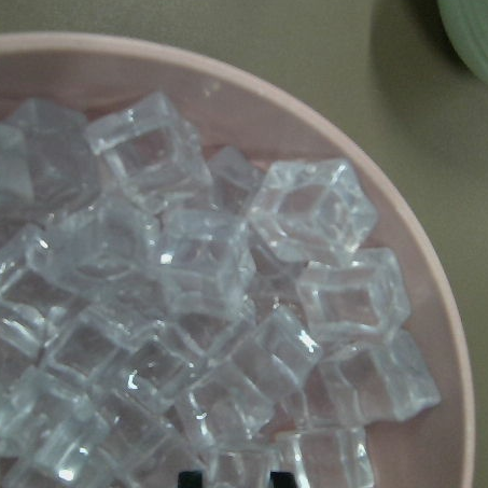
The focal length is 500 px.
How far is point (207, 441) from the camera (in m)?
0.157
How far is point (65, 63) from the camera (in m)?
0.099
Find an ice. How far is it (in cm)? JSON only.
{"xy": [312, 212], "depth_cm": 12.7}
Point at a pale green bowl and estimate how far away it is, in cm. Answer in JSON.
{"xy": [487, 5], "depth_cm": 19.7}
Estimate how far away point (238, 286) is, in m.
0.134
